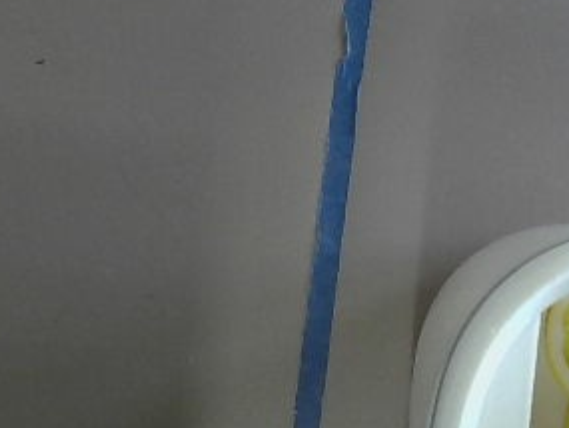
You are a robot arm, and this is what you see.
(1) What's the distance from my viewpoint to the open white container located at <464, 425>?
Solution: ~20.4 cm
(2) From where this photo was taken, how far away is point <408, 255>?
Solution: ~34.0 cm
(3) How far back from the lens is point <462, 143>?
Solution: ~33.7 cm
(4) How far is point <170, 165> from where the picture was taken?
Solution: ~34.5 cm
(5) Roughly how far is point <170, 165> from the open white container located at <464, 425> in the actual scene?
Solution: ~17.5 cm
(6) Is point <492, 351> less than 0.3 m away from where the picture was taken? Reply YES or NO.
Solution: YES
